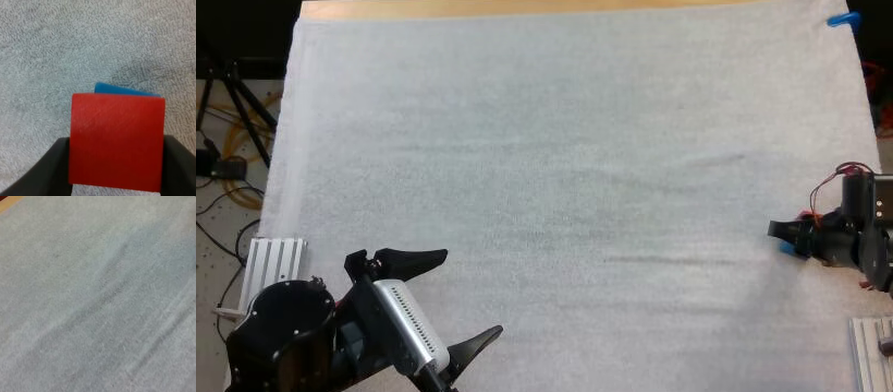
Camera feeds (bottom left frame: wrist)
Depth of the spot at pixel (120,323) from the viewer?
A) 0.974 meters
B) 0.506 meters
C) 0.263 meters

B

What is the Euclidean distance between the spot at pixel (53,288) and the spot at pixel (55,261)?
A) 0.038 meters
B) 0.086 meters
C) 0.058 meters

C

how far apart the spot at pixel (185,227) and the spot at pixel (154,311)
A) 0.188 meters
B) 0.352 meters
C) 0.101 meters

A

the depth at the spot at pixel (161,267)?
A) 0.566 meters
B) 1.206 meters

A

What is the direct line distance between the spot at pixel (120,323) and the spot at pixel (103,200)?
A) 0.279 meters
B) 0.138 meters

A

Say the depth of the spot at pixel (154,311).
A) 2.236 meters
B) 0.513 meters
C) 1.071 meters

B

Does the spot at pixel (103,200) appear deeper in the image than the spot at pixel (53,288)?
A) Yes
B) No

A

